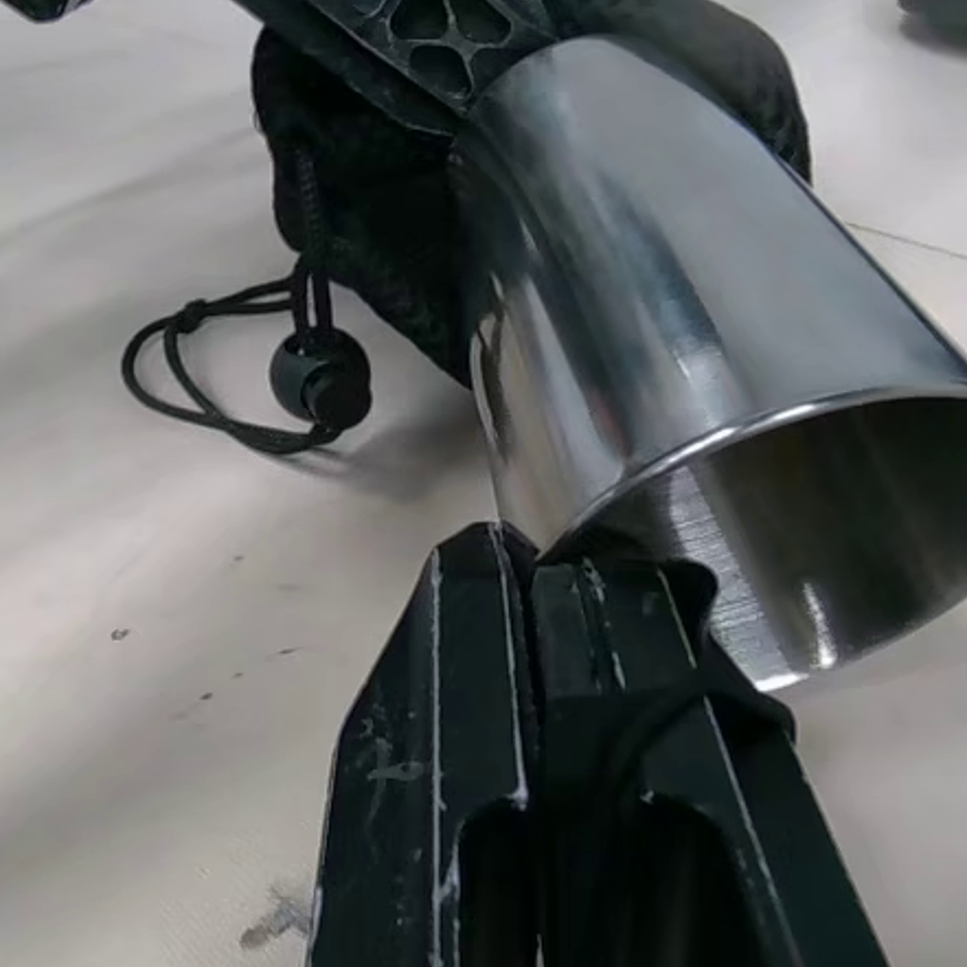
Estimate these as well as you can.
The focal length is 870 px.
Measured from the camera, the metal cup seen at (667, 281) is 3in away.
